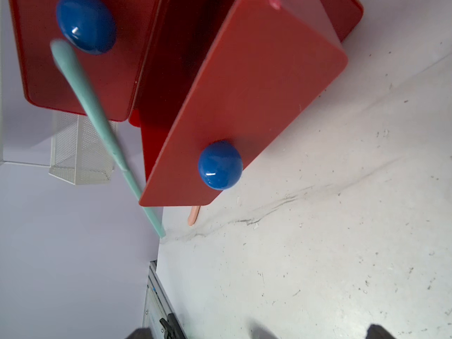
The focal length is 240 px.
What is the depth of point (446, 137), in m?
0.155
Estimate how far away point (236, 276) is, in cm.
34.5
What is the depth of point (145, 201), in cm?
20.0
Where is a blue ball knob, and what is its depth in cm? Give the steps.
Location: (220, 162)
Endpoints: (200, 175), (240, 155)
Size in pixels = √((240 − 200)² + (175 − 155)²) = 45 px
True size ≈ 2.8 cm
Depth = focal length × true size / size in pixels = 240 × 2.8 / 45 = 14.9 cm
